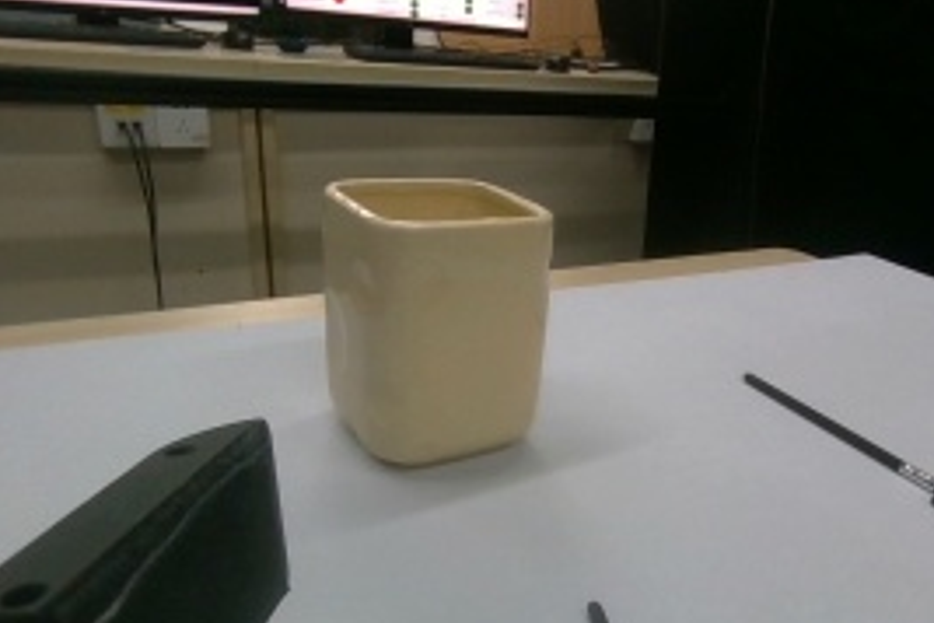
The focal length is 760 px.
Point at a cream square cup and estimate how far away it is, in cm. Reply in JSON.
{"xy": [435, 320], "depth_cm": 30.0}
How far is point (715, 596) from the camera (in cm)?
27.9
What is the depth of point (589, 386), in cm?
43.0
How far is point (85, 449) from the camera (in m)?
0.325
